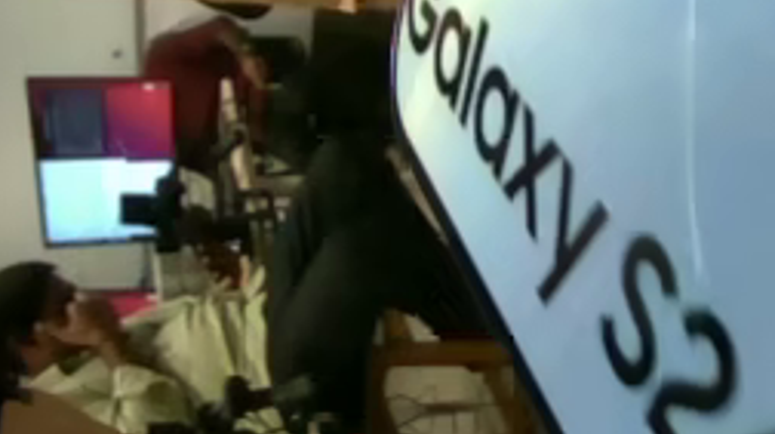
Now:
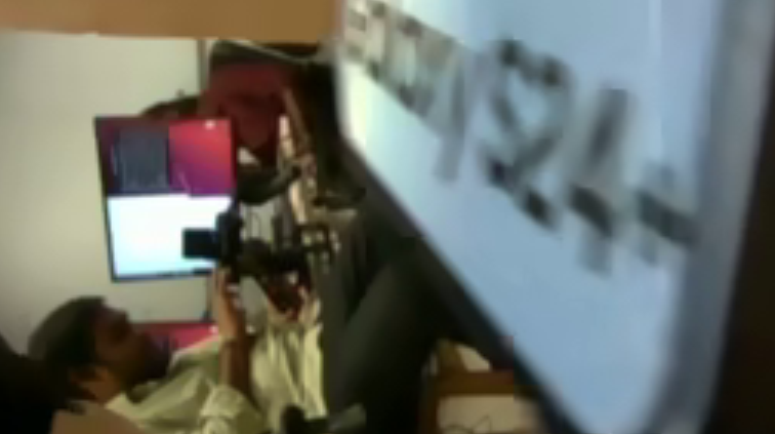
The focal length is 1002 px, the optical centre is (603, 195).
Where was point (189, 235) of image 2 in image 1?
[127, 201]
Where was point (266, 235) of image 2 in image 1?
[207, 202]
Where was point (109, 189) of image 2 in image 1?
[42, 152]
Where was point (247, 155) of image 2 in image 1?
[188, 119]
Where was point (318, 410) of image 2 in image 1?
[262, 382]
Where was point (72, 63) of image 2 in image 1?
[4, 17]
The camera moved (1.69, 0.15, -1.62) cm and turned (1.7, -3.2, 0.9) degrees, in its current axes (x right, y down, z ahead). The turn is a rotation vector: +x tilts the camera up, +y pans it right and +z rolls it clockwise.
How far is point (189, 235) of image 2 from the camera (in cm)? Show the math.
Same point in image 1: (127, 201)
Lens distortion: small
Without the rotation = (127, 201) rotated by (-1.7, 3.2, -0.9) degrees = (194, 237)
Parallax in x = 194 - 189 = 5 px, too small to triangulate
Depth by eye ≈ 252.6 cm
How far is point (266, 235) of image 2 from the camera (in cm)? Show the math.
Same point in image 1: (207, 202)
Lens distortion: small
Without the rotation = (207, 202) rotated by (-1.7, 3.2, -0.9) degrees = (270, 237)
Parallax in x = 270 - 266 = 4 px, too small to triangulate
Depth by eye ≈ 237.4 cm
